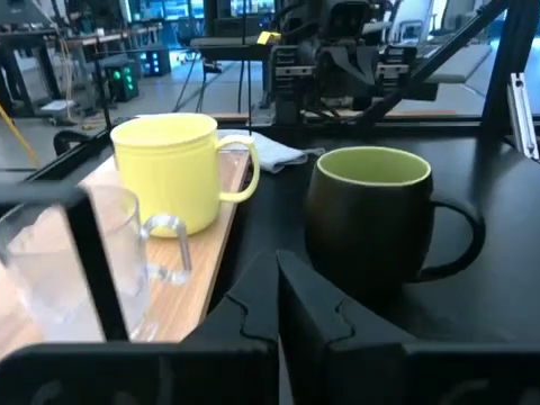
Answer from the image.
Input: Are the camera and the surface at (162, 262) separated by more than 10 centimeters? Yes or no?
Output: yes
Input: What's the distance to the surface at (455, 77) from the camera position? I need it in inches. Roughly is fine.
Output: 32 inches
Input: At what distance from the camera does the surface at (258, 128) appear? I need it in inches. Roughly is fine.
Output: 28 inches
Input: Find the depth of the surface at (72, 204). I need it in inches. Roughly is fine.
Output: 4 inches
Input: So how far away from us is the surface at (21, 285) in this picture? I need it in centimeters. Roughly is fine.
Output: 17 centimeters
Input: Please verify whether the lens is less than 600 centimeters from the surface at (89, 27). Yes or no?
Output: yes
